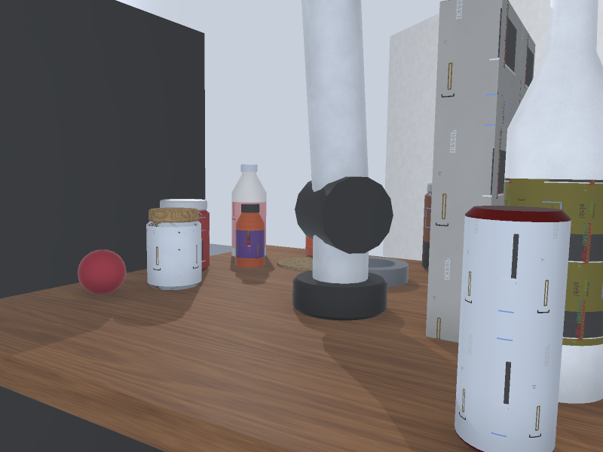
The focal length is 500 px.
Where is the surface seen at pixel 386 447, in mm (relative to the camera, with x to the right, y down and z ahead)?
(47, 124, 278)

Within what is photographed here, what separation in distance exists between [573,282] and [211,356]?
0.28m

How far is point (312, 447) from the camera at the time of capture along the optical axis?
0.28m

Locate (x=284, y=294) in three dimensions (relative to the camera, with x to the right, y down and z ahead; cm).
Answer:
(-2.1, 8.6, 62.5)

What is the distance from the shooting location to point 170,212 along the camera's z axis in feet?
2.06

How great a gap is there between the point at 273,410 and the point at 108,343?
0.637 ft

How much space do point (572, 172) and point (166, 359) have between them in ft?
1.08

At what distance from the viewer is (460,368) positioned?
0.924ft

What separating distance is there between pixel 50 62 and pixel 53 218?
0.821 feet

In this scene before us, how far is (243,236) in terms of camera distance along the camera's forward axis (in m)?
0.80

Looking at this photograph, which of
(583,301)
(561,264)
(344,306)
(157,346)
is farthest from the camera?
(344,306)

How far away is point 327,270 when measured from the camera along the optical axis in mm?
537

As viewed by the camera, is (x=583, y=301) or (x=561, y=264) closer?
(x=561, y=264)

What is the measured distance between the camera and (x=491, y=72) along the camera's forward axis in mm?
420

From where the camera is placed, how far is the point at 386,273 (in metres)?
0.67

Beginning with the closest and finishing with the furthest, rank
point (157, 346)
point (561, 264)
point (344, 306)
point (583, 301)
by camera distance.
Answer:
point (561, 264)
point (583, 301)
point (157, 346)
point (344, 306)

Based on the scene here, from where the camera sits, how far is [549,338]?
25.5cm

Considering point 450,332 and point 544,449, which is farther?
point 450,332

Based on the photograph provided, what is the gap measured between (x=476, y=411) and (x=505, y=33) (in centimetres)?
32.1

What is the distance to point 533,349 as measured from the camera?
9.99 inches

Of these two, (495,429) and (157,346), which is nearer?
(495,429)

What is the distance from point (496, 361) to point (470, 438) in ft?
0.16

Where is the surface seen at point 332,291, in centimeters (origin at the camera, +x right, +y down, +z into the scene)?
(3.2, 6.8, 51.3)
